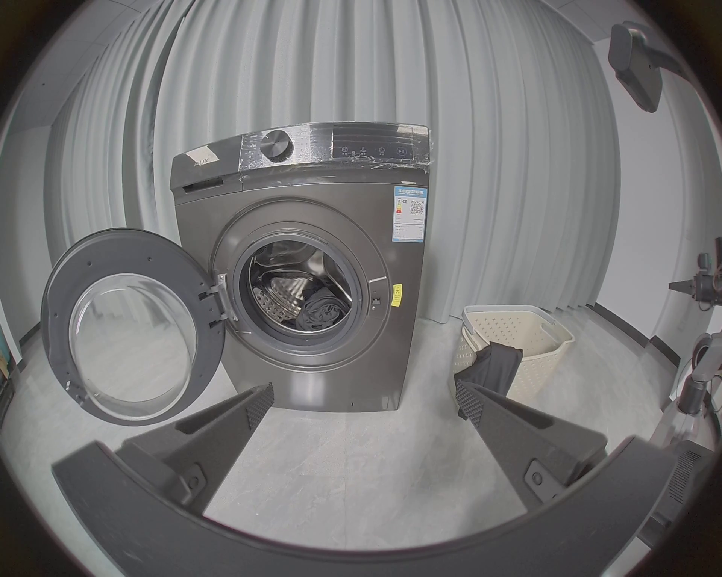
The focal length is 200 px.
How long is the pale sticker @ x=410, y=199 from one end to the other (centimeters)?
11.0 centimeters
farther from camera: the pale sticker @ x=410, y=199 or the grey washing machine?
the grey washing machine
